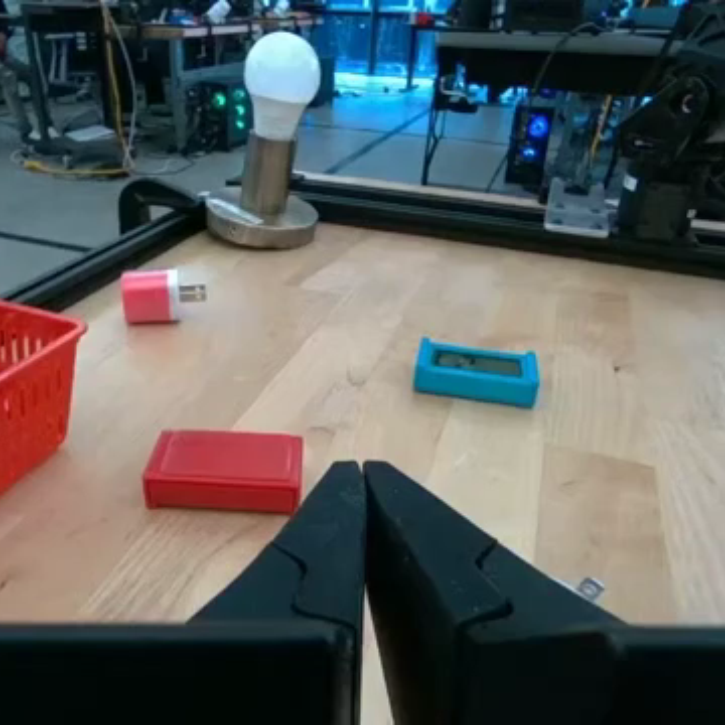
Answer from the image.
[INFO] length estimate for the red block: 60 mm
